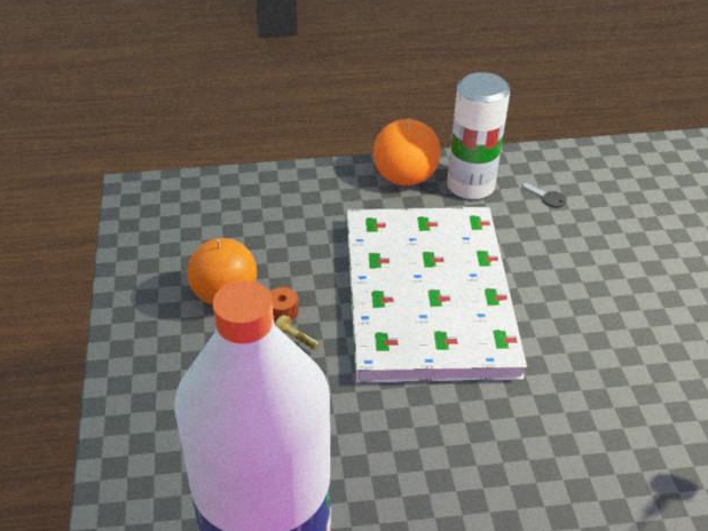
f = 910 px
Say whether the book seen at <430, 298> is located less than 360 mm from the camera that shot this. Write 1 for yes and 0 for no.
0
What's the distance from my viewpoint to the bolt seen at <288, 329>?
852 mm
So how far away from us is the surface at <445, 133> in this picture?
2246 mm
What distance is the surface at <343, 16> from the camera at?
2667 mm
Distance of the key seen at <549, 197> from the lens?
1014 mm
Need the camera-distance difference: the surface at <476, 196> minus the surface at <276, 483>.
504 mm
